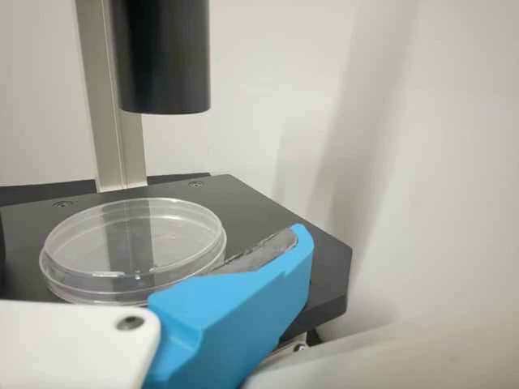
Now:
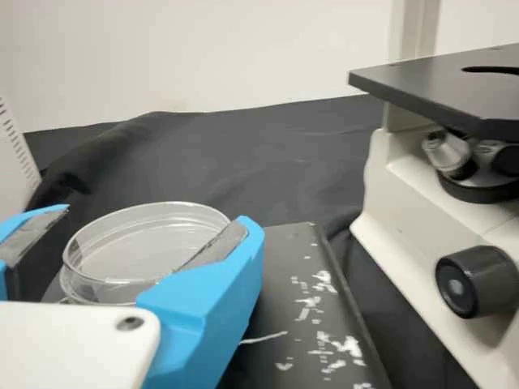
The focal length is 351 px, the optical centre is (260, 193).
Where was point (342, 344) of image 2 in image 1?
out of view
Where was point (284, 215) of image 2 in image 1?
out of view
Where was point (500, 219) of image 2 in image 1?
out of view
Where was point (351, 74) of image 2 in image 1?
out of view
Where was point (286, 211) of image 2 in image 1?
out of view
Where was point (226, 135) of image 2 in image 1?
out of view
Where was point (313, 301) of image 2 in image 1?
out of view
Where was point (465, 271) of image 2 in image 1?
out of view
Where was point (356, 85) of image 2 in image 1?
out of view
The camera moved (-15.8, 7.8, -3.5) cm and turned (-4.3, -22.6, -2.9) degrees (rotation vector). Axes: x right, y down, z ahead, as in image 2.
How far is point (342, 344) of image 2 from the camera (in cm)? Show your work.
Match in image 1: out of view, so can't triangulate
Estimated depth ~ 14.4 cm
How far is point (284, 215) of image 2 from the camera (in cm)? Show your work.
Match in image 1: out of view, so can't triangulate
Estimated depth ~ 43.9 cm
